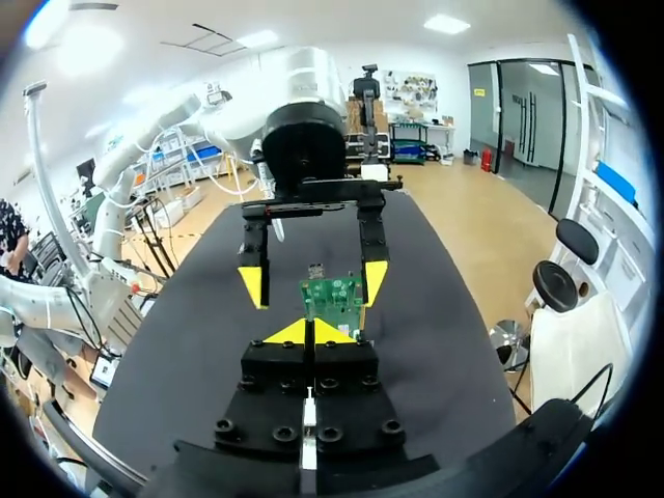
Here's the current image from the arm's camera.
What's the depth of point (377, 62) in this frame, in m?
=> Around 2.780 meters.
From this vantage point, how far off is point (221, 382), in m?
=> Around 0.255 meters.
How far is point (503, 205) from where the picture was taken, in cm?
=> Around 200.5 centimeters.
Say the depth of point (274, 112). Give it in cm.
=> Around 14.9 centimeters.
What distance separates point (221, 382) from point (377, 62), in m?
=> Around 4.366 meters.
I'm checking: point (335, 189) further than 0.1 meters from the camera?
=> Yep.
